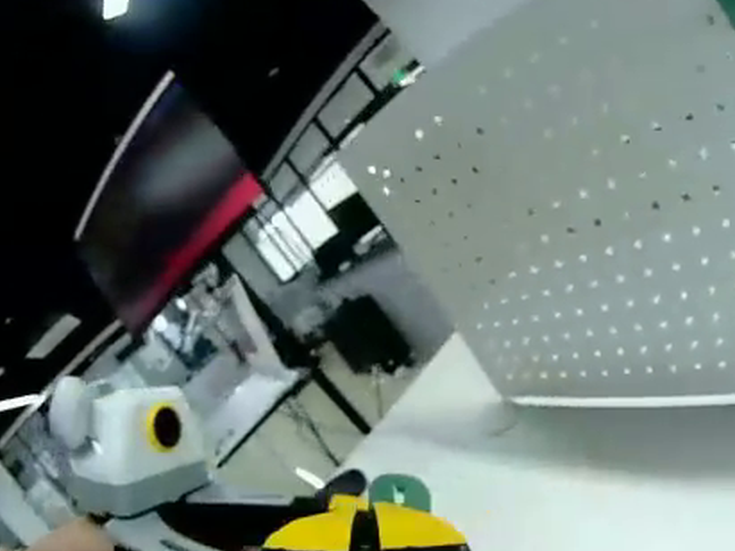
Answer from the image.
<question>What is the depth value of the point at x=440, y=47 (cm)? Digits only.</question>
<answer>240.7</answer>
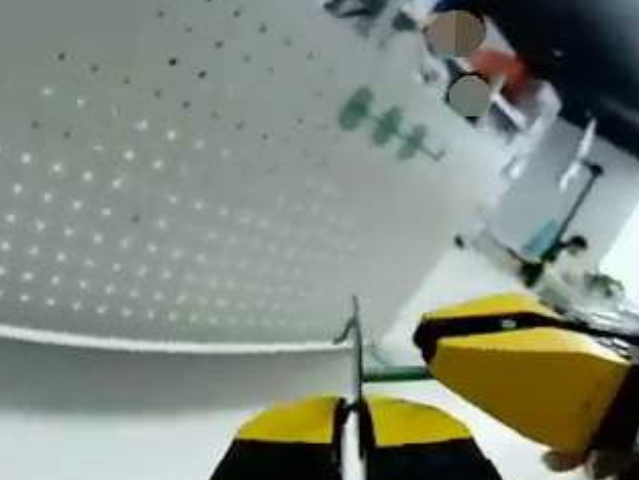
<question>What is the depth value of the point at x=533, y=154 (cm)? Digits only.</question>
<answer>479.3</answer>
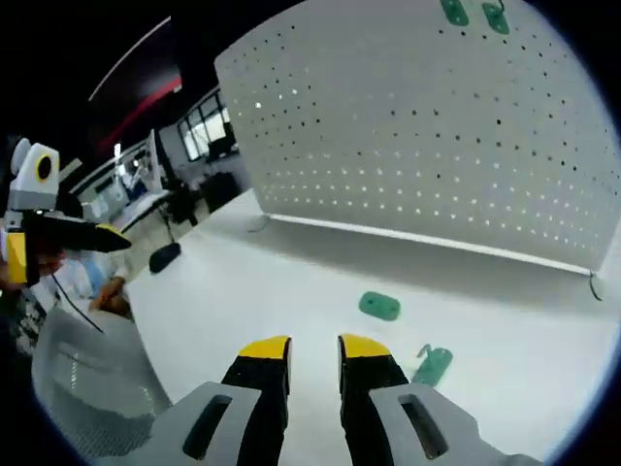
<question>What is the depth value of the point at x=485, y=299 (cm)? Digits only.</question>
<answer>16.6</answer>
